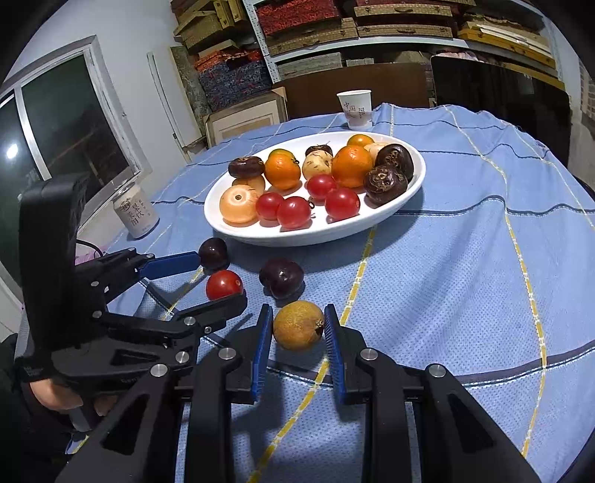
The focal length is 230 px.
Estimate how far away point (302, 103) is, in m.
1.150
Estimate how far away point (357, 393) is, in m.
0.062
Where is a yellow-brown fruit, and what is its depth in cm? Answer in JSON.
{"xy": [298, 324], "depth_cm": 11.2}
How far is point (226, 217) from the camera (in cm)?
23.1
